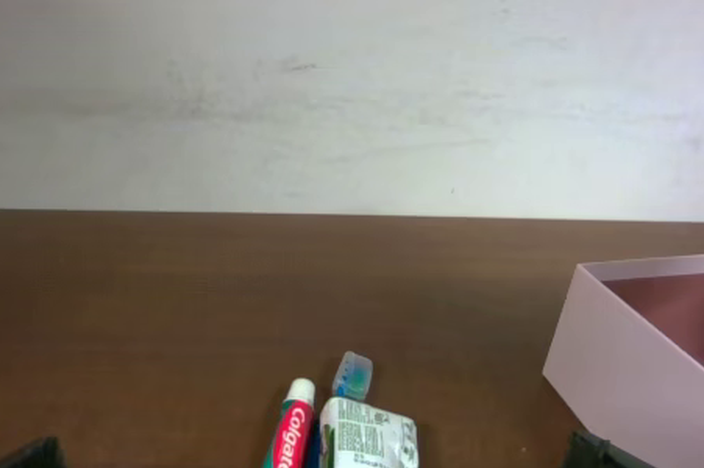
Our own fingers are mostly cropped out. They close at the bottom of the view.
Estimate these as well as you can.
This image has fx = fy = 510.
Quick check: fingertips to the box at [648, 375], along the approach axis, how far (cm)? Format: JSON

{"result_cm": 14.4}

Is the tool tip left of the box? Format: JSON

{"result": true}

